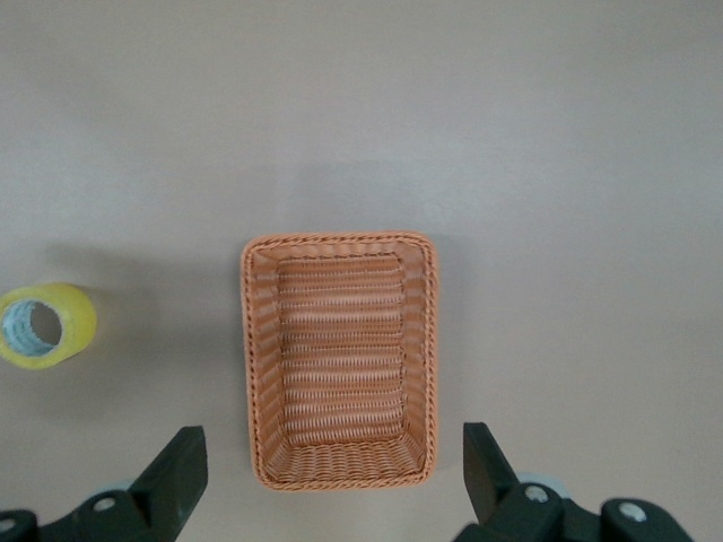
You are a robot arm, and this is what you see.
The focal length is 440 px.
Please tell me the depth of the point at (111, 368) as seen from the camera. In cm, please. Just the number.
61.7
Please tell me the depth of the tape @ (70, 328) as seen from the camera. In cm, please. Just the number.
55.3
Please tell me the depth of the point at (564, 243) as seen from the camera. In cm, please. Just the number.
60.5
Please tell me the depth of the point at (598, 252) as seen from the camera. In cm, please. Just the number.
60.7
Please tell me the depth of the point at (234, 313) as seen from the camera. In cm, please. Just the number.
60.8
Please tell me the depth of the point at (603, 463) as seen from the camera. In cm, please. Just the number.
64.1
